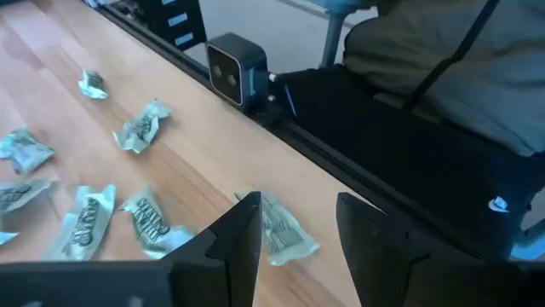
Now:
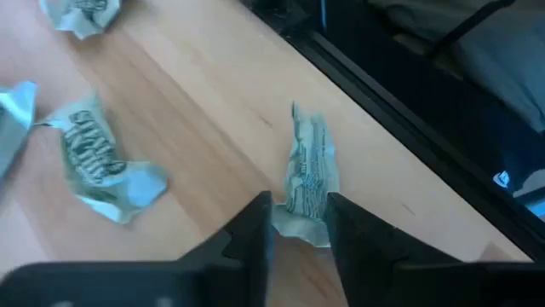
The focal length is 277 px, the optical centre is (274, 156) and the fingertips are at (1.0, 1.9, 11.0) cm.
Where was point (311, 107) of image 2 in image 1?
[287, 178]
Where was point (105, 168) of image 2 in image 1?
[157, 231]
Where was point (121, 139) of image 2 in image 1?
[165, 213]
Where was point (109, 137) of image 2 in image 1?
[158, 212]
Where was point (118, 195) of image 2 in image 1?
[166, 247]
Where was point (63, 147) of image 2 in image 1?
[133, 222]
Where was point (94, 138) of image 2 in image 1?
[150, 214]
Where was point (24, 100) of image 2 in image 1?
[109, 196]
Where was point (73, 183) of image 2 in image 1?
[140, 242]
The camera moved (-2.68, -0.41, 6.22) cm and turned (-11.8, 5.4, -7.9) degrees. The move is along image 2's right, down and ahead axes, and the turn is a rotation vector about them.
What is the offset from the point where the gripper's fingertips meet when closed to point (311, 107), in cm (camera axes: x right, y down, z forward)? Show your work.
Same point in image 1: (287, 178)
Lens distortion: small
With the camera's turn undone = (287, 178) rotated by (11.8, -5.4, 7.9) degrees = (262, 121)
Parallax in x = 262 − 311 = -49 px
Pixels from centre = 262 − 274 = -12 px
Depth = (focal length × move right − pixels from centre × move ahead) / parallax = (277 × (-2.68) − (-12) × 6.22) / (-49) = (-742.36 − (-74.64)) / (-49) = -667.72 / (-49) = 13.6 cm
Right of the camera = (x − centre x) × depth / focal length = (311 − 274) × 13.6 / 277 = 1.8 cm
Down from the camera = (y − centre y) × depth / focal length = (107 − 156) × 13.6 / 277 = -2.4 cm
From the fingertips = (right, down, depth) − fingertips = (1.8, -2.4, 13.6) − (1.0, 1.9, 11.0) = (0.8, -4.3, 2.6) cm
Would closing now pinch that exact spot? no
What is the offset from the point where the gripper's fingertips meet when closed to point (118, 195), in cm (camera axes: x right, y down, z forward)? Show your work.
Same point in image 1: (166, 247)
Lens distortion: small
With the camera's turn undone = (166, 247) rotated by (11.8, -5.4, 7.9) degrees = (132, 172)
Parallax in y = 172 − 195 = -23 px
Pixels from centre = 172 − 156 = 16 px
Depth = (focal length × move down − pixels from centre × move ahead) / parallax = (277 × (-0.41) − 16 × 6.22) / (-23) = (-113.57 − 99.52) / (-23) = -213.09 / (-23) = 9.3 cm
Right of the camera = (x − centre x) × depth / focal length = (118 − 274) × 9.3 / 277 = -5.2 cm
Down from the camera = (y − centre y) × depth / focal length = (195 − 156) × 9.3 / 277 = 1.3 cm
From the fingertips = (right, down, depth) − fingertips = (-5.2, 1.3, 9.3) − (1.0, 1.9, 11.0) = (-6.2, -0.6, -1.7) cm
Would closing now pinch that exact spot? no
